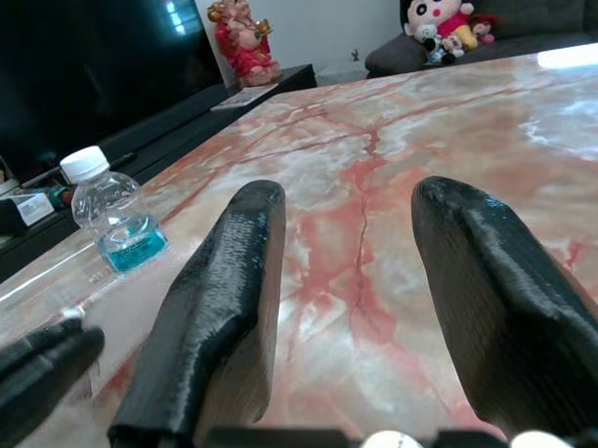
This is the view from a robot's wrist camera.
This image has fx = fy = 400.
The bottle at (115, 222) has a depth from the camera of 0.308 m.
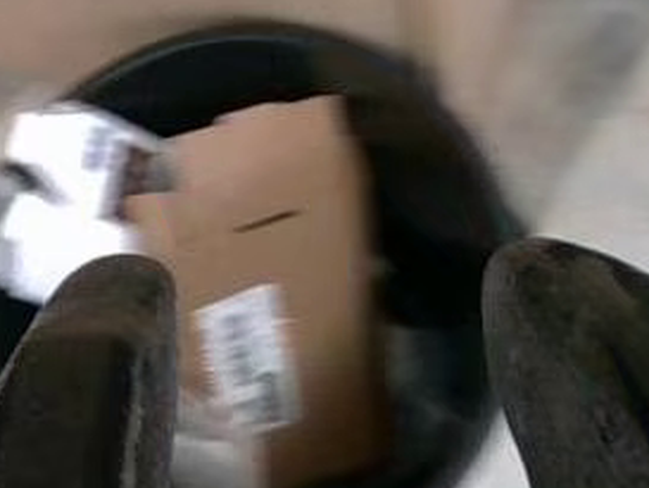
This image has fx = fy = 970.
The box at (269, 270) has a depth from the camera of 0.580 m.
